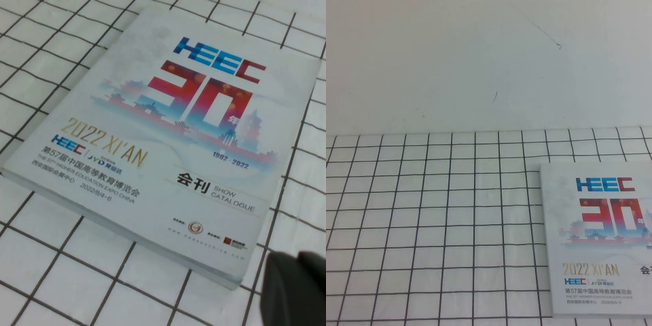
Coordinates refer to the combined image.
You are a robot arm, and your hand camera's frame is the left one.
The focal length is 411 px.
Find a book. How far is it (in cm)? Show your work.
Position in the image: (165, 135)
Endpoints: (82, 78), (279, 177)
Apparent span = √((279 − 82)² + (177 − 78)²) = 220 px
Real span ≈ 21.8 cm
Depth = focal length × real span / apparent span = 411 × 21.8 / 220 = 40.7 cm
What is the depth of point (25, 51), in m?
0.470
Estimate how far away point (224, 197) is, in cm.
35.4
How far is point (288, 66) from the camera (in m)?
0.475
